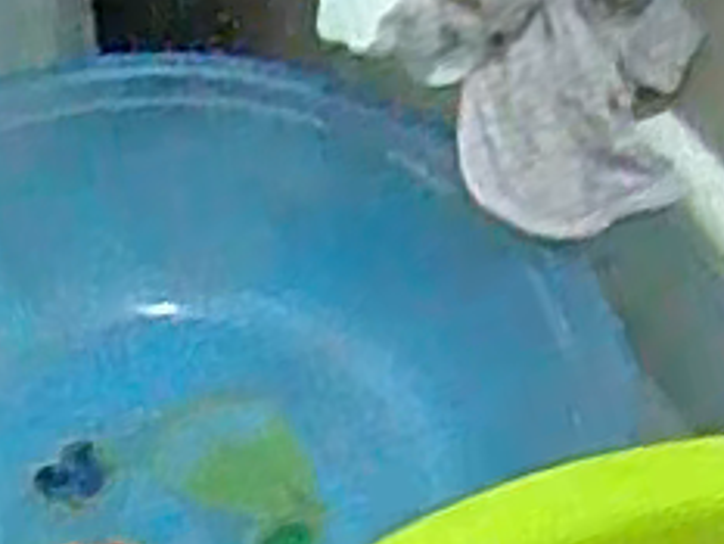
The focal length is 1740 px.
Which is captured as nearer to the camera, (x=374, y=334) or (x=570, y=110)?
(x=570, y=110)

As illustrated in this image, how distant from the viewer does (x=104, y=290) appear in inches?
28.06

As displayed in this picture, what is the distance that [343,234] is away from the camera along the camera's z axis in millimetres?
703

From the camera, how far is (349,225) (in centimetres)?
70.2

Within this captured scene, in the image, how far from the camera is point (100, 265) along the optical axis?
0.71 metres

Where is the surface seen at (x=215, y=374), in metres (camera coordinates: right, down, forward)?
(-0.061, 0.043, 0.722)

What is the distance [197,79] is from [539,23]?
0.482 feet

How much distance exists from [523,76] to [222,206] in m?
0.15

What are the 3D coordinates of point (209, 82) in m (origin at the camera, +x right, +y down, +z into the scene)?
(-0.060, -0.074, 0.682)

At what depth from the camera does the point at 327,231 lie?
2.309 feet

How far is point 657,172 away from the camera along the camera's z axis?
2.066 feet

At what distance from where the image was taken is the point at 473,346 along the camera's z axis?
712 mm

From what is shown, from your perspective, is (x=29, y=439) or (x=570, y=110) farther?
(x=29, y=439)

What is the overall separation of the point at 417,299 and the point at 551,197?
10.6cm

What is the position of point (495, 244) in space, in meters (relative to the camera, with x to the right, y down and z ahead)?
(0.054, -0.011, 0.702)

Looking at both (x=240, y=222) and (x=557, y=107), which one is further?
(x=240, y=222)

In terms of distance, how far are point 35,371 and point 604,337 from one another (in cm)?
23.5

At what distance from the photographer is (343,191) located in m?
0.70

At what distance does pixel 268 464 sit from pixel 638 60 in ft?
0.73

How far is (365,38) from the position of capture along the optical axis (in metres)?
0.60

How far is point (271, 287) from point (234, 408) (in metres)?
0.05
